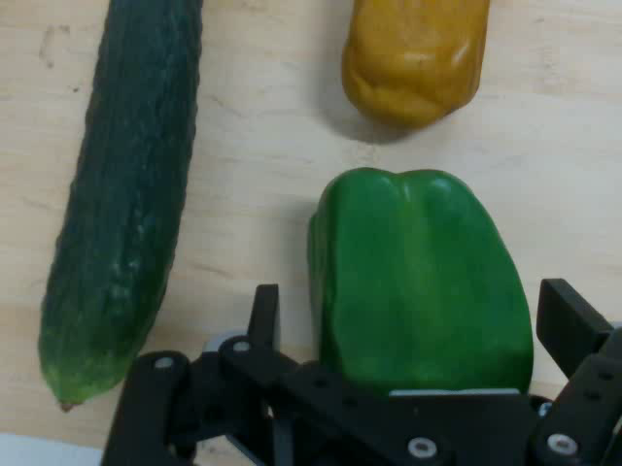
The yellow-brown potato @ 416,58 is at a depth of 211 millimetres.
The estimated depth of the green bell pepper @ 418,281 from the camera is 180 millimetres.
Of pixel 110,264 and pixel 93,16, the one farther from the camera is pixel 93,16.
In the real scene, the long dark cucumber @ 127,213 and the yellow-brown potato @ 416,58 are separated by 114 millimetres, point to point.
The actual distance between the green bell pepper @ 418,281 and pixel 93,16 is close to 186 millimetres.
